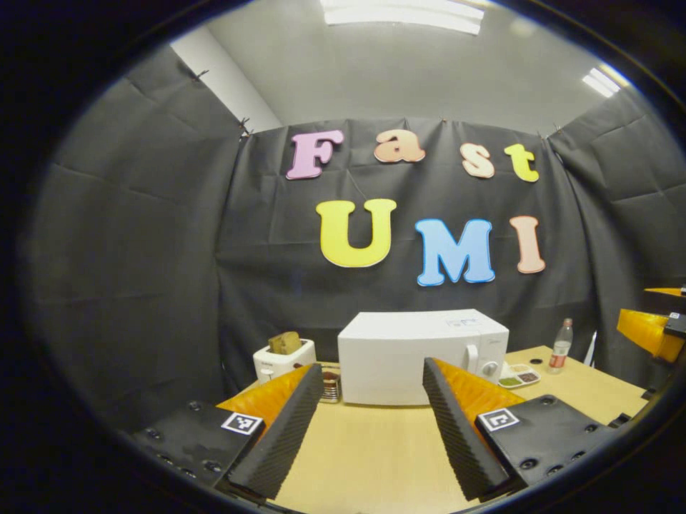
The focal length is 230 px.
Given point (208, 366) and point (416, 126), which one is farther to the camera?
point (416, 126)

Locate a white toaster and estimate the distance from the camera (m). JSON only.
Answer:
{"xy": [284, 358], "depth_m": 0.590}

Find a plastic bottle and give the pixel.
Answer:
(560, 347)

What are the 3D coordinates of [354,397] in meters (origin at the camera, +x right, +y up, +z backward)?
(0.019, -0.455, -0.539)

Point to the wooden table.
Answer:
[369, 456]

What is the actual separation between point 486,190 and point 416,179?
372mm

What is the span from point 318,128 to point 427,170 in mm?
741

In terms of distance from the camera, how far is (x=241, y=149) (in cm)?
117.0

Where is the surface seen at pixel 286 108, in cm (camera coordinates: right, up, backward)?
(-79.6, 217.1, -230.1)

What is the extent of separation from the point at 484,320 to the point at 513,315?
0.46 m

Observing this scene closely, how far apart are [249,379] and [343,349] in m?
0.75

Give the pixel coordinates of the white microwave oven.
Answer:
(422, 354)

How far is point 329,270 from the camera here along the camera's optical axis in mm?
970

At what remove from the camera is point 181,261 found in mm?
781

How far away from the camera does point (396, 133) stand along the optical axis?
1101mm

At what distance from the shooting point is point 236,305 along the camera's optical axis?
0.97m

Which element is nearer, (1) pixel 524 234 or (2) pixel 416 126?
(1) pixel 524 234

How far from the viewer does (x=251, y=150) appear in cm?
118.7

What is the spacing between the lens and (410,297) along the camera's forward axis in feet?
3.02

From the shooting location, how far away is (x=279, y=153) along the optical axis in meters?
1.16

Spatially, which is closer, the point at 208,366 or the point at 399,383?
the point at 399,383
